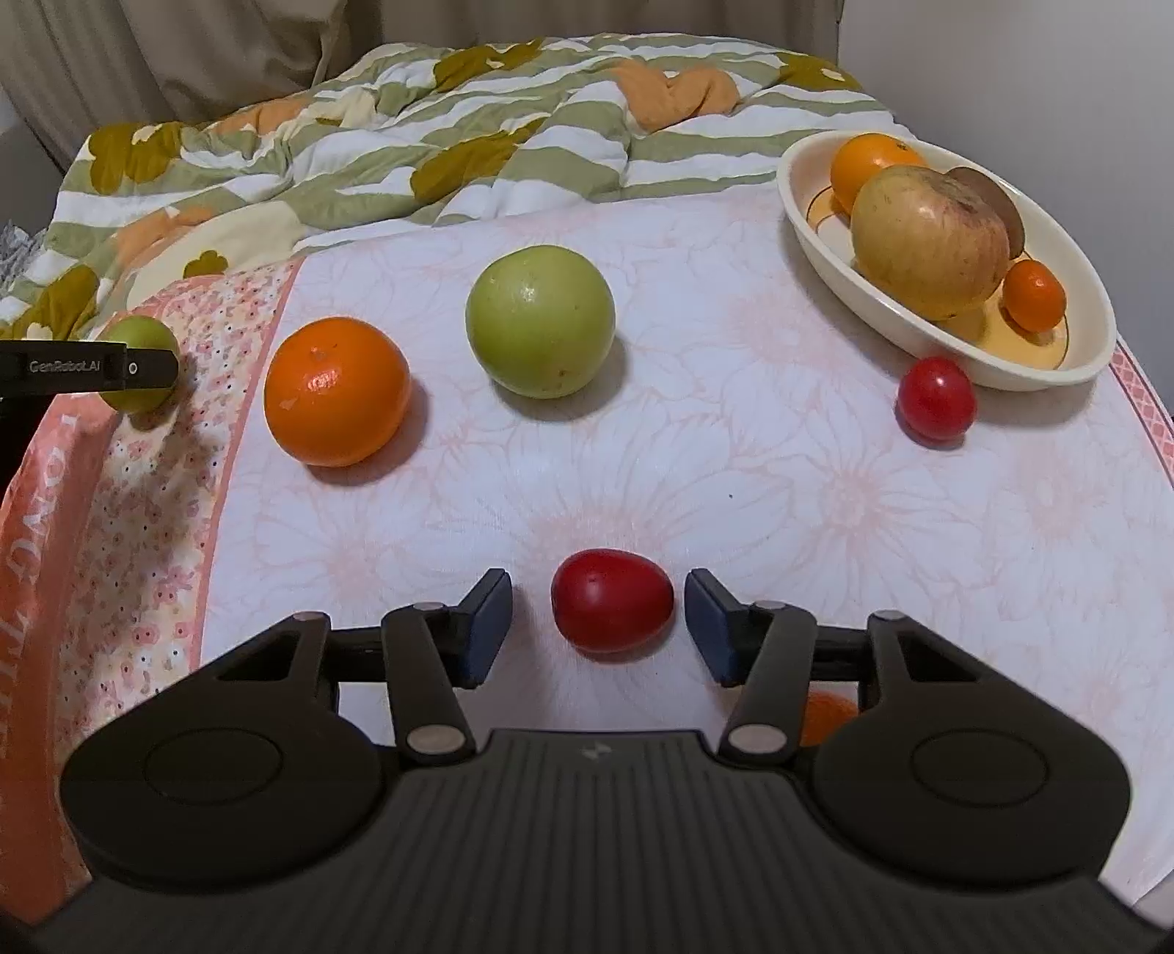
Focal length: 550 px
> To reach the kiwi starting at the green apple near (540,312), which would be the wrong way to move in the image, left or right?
Left.
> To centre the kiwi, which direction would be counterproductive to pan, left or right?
Left.
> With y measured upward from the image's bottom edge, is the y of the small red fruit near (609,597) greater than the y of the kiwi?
No.
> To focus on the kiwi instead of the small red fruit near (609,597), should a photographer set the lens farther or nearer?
Farther.
